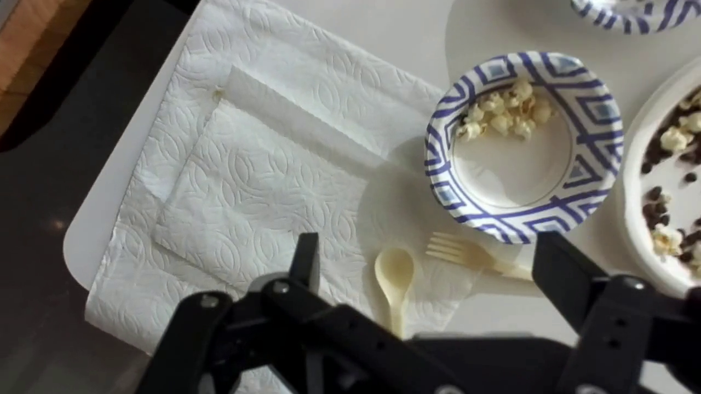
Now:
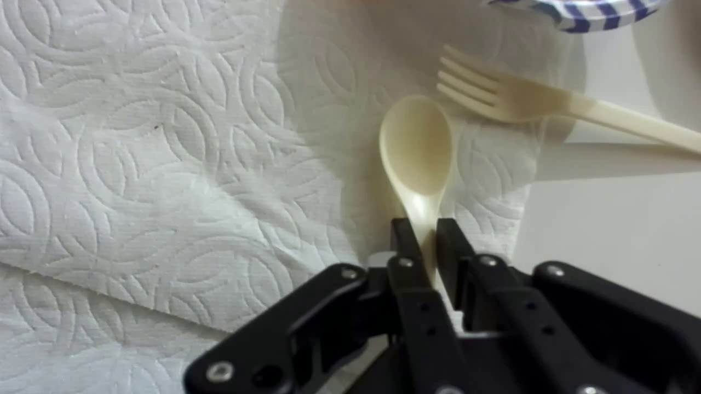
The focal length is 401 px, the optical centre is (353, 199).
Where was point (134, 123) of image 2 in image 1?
[280, 229]
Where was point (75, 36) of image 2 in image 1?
[258, 181]
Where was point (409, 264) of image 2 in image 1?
on the gripper
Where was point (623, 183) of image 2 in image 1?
[514, 305]
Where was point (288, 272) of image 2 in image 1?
hidden
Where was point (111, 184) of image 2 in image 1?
[267, 254]
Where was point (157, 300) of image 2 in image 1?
hidden
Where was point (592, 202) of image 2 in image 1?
[494, 311]
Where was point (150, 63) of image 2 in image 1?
[291, 201]
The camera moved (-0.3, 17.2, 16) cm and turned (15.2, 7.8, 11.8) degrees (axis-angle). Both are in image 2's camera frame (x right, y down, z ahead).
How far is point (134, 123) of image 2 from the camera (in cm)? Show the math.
In image 1: (280, 229)
Lens distortion: small
Corrected for the turn = (280, 229) rotated by (-15.2, -7.8, -11.8) degrees = (235, 366)
Shift in y = 366 - 123 = 243 px
Pixels from centre = 366 - 199 = 167 px
Depth = (focal length · move down - pixels from centre · move ahead) / shift = (401 · 17.2 - 167 · 16) / 243 = (6897.2 - 2672) / 243 = 4225.2 / 243 = 17.4 cm
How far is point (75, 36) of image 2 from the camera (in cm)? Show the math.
In image 1: (258, 181)
Lens distortion: small
Corrected for the turn = (258, 181) rotated by (-15.2, -7.8, -11.8) degrees = (204, 317)
Shift in y = 317 - 36 = 281 px
Pixels from centre = 317 - 199 = 118 px
Depth = (focal length · move down - pixels from centre · move ahead) / shift = (401 · 17.2 - 118 · 16) / 281 = (6897.2 - 1888) / 281 = 5009.2 / 281 = 17.8 cm
